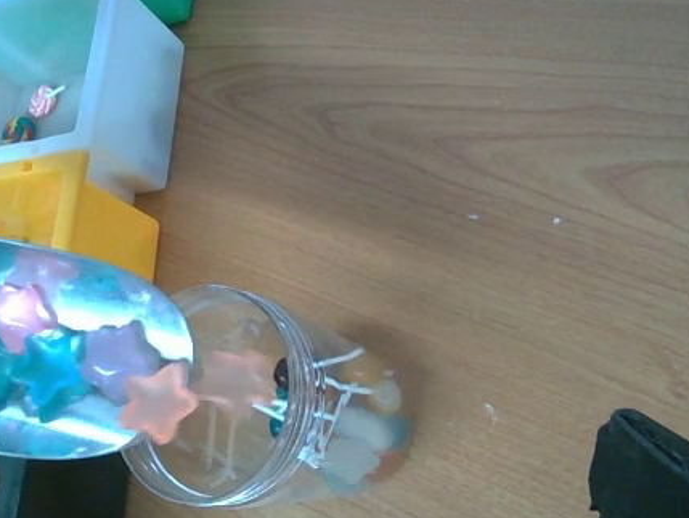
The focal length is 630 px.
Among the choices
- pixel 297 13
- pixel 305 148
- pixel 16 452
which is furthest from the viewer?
pixel 297 13

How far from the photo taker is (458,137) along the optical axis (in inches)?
12.05

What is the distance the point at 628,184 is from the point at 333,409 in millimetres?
164

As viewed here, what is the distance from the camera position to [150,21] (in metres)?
0.345

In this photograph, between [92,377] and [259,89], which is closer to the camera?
[92,377]

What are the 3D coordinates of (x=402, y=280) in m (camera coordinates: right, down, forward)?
(0.026, 0.009, 0.296)

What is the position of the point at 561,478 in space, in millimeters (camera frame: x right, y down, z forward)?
(82, 83, 252)

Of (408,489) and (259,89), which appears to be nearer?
(408,489)

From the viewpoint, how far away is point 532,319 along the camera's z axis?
27.1cm

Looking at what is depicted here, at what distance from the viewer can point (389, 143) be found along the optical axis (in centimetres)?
31.8

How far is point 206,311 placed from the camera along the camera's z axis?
0.188m

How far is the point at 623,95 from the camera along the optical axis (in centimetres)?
28.4

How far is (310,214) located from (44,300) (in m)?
0.173

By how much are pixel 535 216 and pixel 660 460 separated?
0.691ft

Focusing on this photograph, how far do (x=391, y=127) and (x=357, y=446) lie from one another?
16.3cm

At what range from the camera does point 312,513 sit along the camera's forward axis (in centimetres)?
28.0

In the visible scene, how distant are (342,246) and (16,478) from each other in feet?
0.565

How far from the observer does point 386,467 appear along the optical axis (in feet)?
0.845

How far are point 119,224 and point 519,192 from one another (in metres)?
0.194

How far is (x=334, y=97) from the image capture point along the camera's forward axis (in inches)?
13.29

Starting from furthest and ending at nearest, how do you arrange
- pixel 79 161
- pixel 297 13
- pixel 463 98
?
pixel 297 13 → pixel 463 98 → pixel 79 161

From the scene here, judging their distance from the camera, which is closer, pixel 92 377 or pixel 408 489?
pixel 92 377

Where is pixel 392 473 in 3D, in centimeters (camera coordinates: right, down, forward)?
(1.9, 8.8, 26.8)
